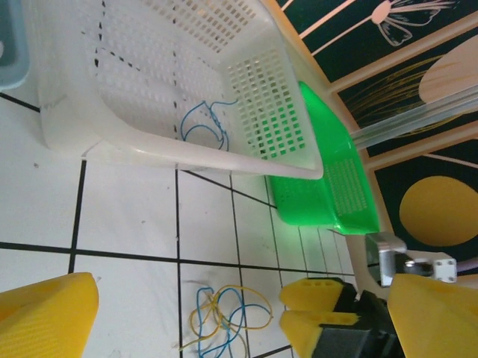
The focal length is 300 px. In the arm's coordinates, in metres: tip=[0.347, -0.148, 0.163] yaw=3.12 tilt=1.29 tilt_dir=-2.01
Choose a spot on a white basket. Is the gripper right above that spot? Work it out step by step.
White basket: pixel (125, 66)
Where the gripper would land: (21, 330)
Gap right in the picture ~ -0.002 m
Gap up in the picture ~ 0.242 m
Picture right, in the arm's axes = (cos(yaw), sin(yaw)) = (cos(3.12), sin(3.12)) = (-1.000, 0.022)
Picture up, in the arm's axes = (-sin(yaw), cos(yaw)) = (-0.022, -1.000)
Move = gap right * picture right + gap up * picture up = -0.002 * (-1.000, 0.022) + 0.242 * (-0.022, -1.000) = (-0.003, -0.242) m
Target = tip + move = (0.347, -0.148) + (-0.003, -0.242) = (0.344, -0.390) m
Distance to move = sqrt((-0.003)**2 + (-0.242)**2) = 0.242 m
Lined up (within 0.02 m)? 0.242 >= 0.02, so no
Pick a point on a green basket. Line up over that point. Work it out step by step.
Green basket: pixel (317, 206)
Where the gripper would land: (21, 330)
Gap right in the picture ~ 0.286 m
Gap up in the picture ~ 0.187 m
Picture right, in the arm's axes = (cos(yaw), sin(yaw)) = (cos(3.12), sin(3.12)) = (-1.000, 0.022)
Picture up, in the arm's axes = (-sin(yaw), cos(yaw)) = (-0.022, -1.000)
Move = gap right * picture right + gap up * picture up = 0.286 * (-1.000, 0.022) + 0.187 * (-0.022, -1.000) = (-0.290, -0.181) m
Target = tip + move = (0.347, -0.148) + (-0.290, -0.181) = (0.057, -0.329) m
Distance to move = sqrt((-0.290)**2 + (-0.181)**2) = 0.342 m
Lined up already (within 0.02 m)? 0.342 >= 0.02, so no
